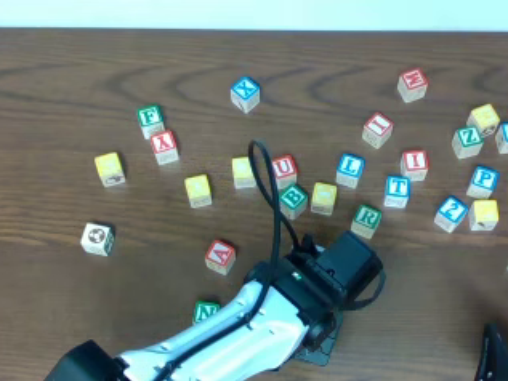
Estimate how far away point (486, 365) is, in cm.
74.7
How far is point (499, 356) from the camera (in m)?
0.71
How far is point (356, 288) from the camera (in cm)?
70.5
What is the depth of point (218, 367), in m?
0.51
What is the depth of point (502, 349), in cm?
72.1
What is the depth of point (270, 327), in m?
0.57
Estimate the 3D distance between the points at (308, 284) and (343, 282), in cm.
6.1
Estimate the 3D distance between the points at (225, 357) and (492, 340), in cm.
33.6
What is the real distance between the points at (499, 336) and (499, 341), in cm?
0.7
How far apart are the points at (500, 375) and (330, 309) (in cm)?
19.5
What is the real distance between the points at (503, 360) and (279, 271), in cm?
24.8
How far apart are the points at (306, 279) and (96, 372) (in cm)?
23.3
